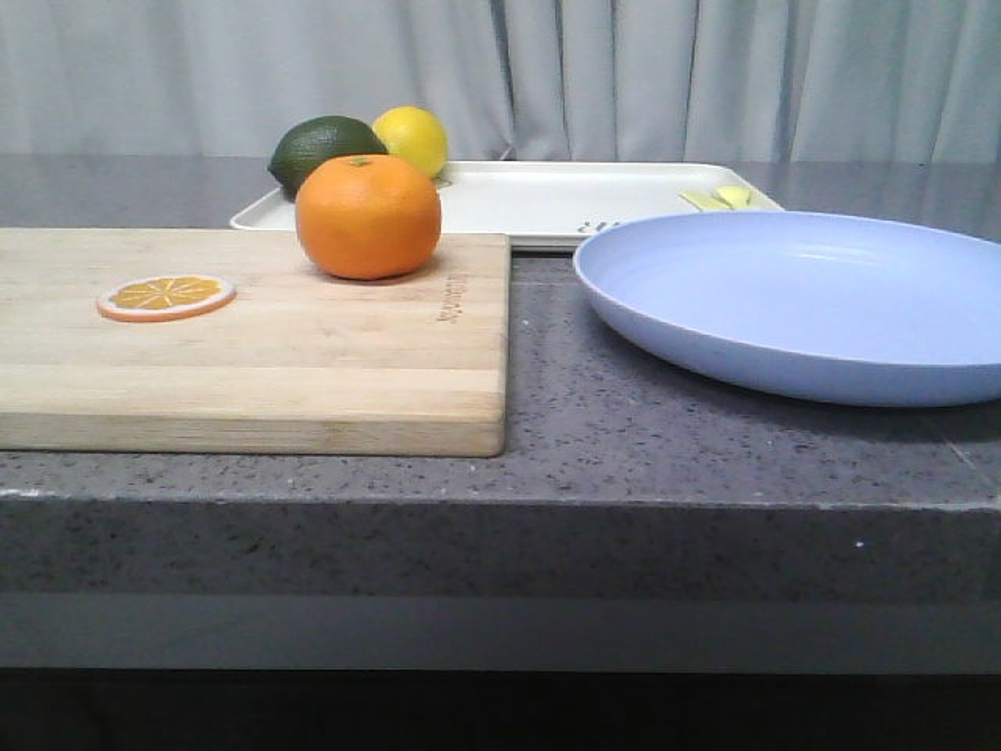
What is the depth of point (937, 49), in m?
0.822
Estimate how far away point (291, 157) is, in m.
0.586
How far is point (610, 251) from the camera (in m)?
0.420
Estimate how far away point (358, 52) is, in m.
0.788
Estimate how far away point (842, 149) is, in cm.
82.1
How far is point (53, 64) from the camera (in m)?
0.796
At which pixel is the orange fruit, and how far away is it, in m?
(360, 216), 0.362 m
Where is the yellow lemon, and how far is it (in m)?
(409, 133), 0.638 m
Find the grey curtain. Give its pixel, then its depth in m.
(504, 80), 0.799 m
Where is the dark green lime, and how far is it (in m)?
(310, 143), 0.584 m
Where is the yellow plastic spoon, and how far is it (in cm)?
(734, 196), 60.1 cm
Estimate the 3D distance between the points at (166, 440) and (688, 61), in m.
0.698
